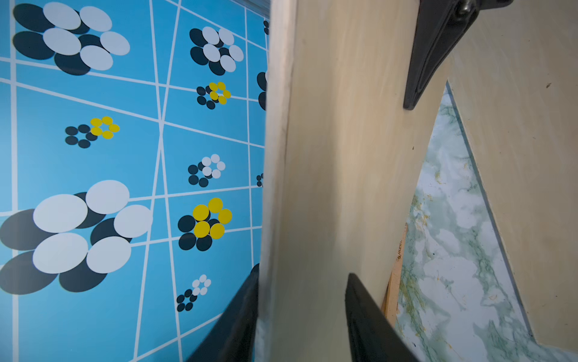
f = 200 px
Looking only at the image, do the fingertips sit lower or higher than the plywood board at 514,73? lower
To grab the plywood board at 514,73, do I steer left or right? right
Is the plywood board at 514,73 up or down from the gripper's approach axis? up
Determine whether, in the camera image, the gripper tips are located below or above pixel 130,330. above
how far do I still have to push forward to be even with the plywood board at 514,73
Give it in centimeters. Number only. 24.4
